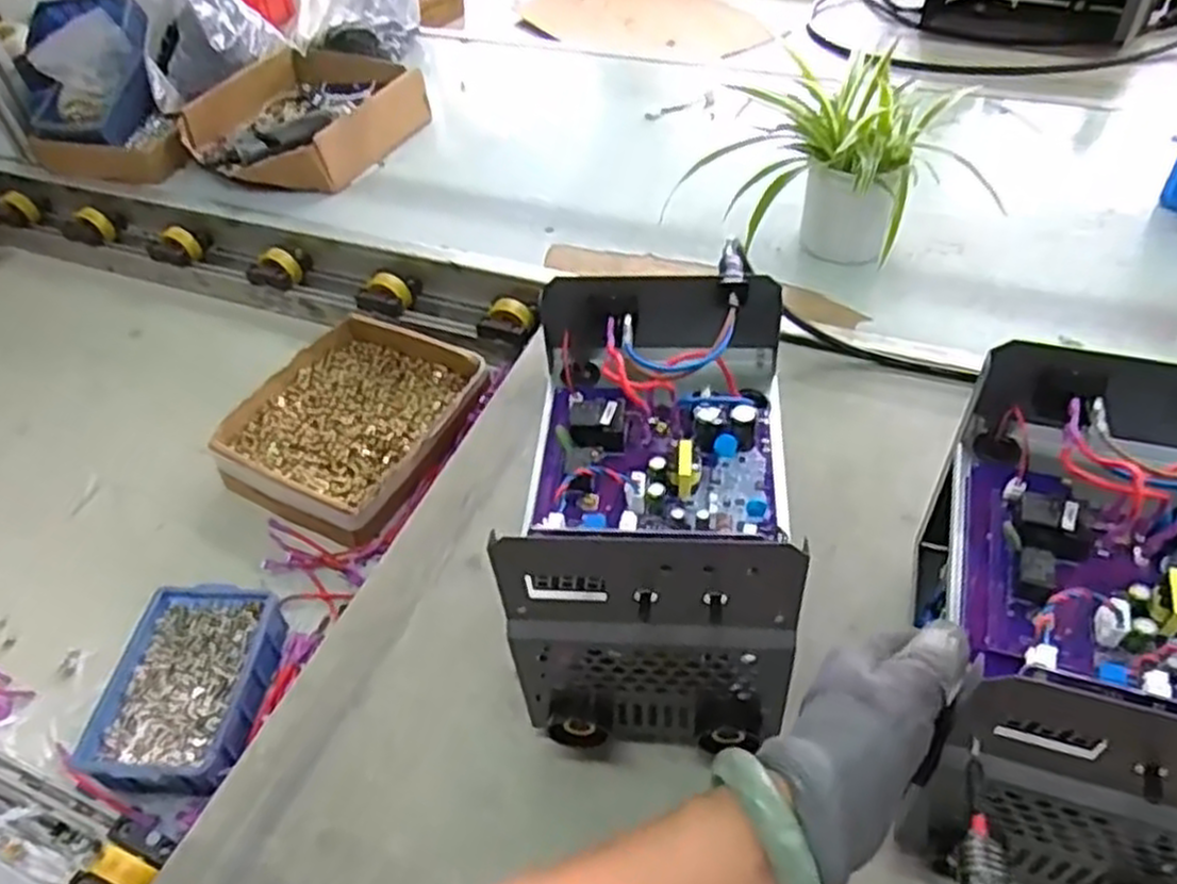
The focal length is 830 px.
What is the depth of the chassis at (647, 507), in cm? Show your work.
Opposite edges: (622, 278), (663, 743)
Actual size ≈ 28.7 cm
Size in the image = √((663 − 622)² + (743 − 278)²) = 467 px
Depth = focal length × actual size / size in the image = 830 × 28.7 / 467 = 51.0 cm
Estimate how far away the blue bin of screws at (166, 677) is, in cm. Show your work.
Opposite edges: (237, 586), (134, 791)
Actual size ≈ 17.0 cm
Size in the image = √((237 − 134)² + (791 − 586)²) = 229 px
Depth = focal length × actual size / size in the image = 830 × 17.0 / 229 = 61.6 cm
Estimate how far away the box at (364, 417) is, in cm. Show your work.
Opposite edges: (428, 335), (274, 514)
Actual size ≈ 22.6 cm
Size in the image = √((428 − 274)² + (514 − 335)²) = 236 px
Depth = focal length × actual size / size in the image = 830 × 22.6 / 236 = 79.5 cm
